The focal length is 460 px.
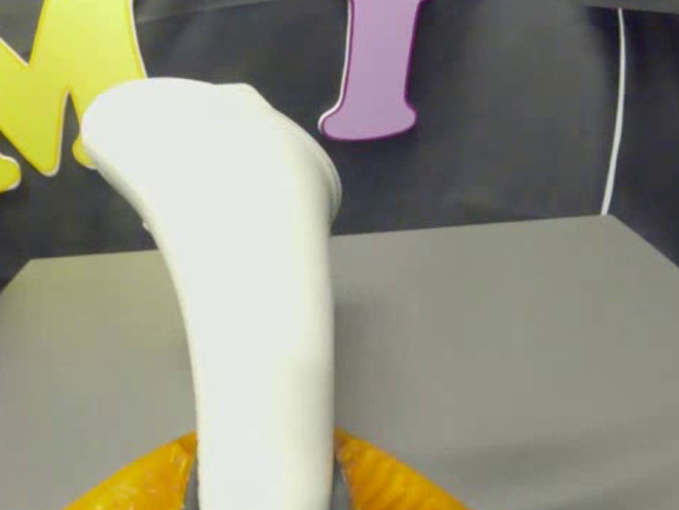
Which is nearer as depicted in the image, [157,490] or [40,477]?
[157,490]

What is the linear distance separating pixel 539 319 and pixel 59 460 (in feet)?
0.87

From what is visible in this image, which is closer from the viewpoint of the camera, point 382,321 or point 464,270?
point 382,321

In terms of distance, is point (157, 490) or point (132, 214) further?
point (132, 214)

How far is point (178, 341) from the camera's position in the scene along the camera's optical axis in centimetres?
24.8

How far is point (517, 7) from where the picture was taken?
0.53 metres

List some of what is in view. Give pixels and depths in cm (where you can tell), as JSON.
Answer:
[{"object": "plain grey tabletop", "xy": [560, 374], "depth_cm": 20.9}, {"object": "garment steamer", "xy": [244, 331]}]

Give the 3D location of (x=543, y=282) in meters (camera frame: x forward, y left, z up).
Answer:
(0.286, -0.136, -0.021)

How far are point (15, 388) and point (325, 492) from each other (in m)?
0.20

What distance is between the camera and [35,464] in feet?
0.52

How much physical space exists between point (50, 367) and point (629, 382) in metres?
0.32

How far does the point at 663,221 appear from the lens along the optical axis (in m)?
0.55

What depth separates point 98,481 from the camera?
6.07 inches

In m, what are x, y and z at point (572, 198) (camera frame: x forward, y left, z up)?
(0.672, -0.378, 0.100)

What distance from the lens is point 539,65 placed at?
0.57 metres

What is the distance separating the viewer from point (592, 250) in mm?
319

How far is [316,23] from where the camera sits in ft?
1.72

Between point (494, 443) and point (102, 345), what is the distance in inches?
8.64
